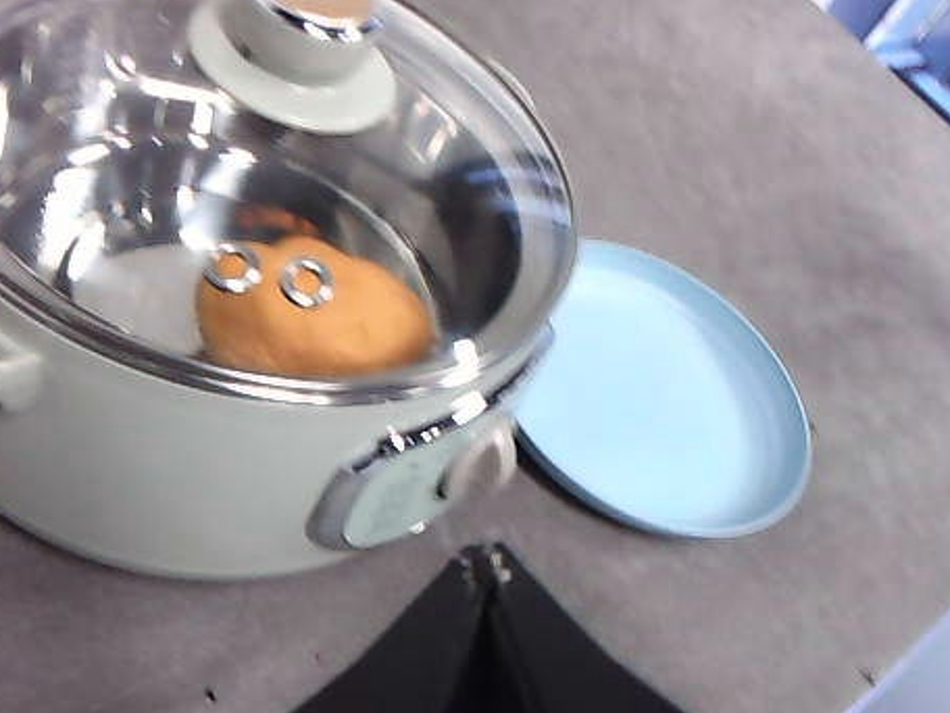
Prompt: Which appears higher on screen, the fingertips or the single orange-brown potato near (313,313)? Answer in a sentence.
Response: In the shot, the single orange-brown potato near (313,313) appears higher than the fingertips.

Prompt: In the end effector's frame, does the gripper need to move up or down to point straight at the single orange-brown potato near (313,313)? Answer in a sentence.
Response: In the end effector's frame, the vertical direction toward the single orange-brown potato near (313,313) is down.

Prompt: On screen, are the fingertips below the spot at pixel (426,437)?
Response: Yep.

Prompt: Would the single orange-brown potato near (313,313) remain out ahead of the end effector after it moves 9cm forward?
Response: Yep

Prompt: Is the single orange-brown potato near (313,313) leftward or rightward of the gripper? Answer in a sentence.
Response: Horizontally, the single orange-brown potato near (313,313) is offset from the gripper to the left.

